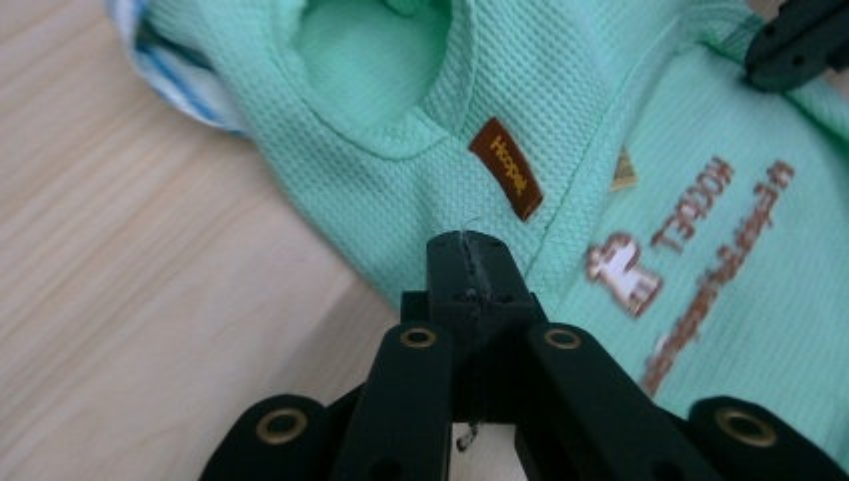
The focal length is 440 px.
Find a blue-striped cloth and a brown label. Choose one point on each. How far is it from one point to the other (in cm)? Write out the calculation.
Blue-striped cloth: pixel (175, 71), depth ~ 13.3 cm
Brown label: pixel (493, 145), depth ~ 12.9 cm
Gap in the image plane ~ 10.0 cm
Depth gap = 13.3 - 12.9 = 0.4 cm
Distance = sqrt(gap in the image plane**2 + depth gap**2) = sqrt(10.0**2 + 0.4**2) = 10.0 cm
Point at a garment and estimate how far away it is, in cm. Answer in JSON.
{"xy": [367, 83], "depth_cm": 14.5}
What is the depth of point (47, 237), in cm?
12.7
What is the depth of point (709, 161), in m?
0.153
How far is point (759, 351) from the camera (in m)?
0.131
